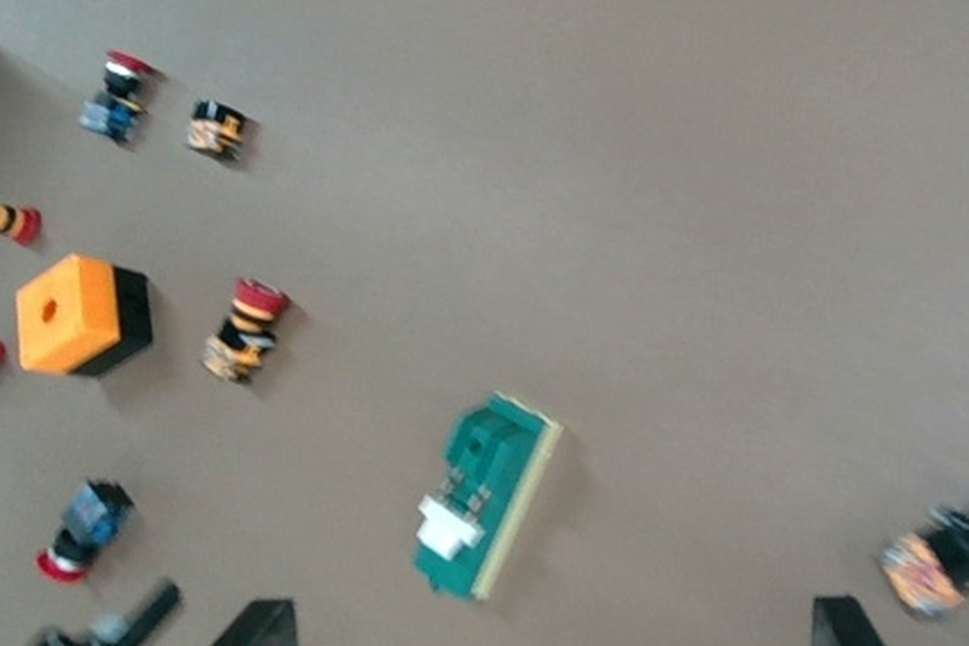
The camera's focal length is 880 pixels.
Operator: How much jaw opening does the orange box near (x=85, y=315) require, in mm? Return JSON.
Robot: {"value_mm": 101}
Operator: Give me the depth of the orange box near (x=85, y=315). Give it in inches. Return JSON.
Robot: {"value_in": 27.4}
